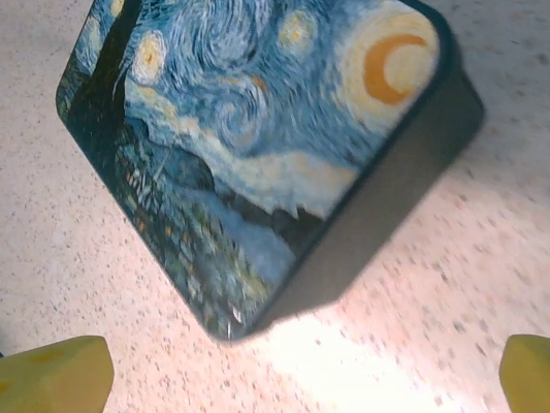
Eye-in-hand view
Query: Depth of point [321, 263] from the viewer (inches)? Return JSON.
Result: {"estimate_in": 5}
Query: Quick one: point [184, 315] or point [520, 187], which is farther out from the camera? Return JSON.
Result: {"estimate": "point [184, 315]"}
Query: the depth at point [262, 124] (inches)? Return JSON.
Result: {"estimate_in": 5}
Query: Give me the range from the camera to point [547, 257]. Give it in inches. Return JSON.
Result: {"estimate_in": 6}
Query: For this image, determine the depth of point [284, 237]. Give it in inches. Return JSON.
Result: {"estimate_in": 5}
